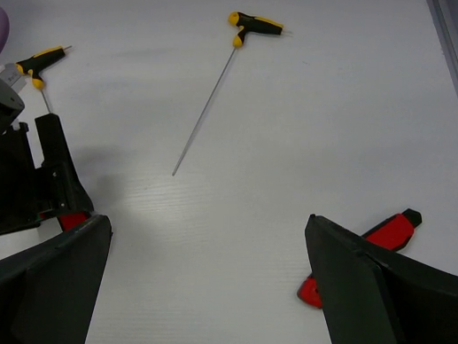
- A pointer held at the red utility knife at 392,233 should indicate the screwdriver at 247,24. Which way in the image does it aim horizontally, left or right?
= left
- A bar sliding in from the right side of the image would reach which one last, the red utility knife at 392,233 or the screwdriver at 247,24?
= the screwdriver
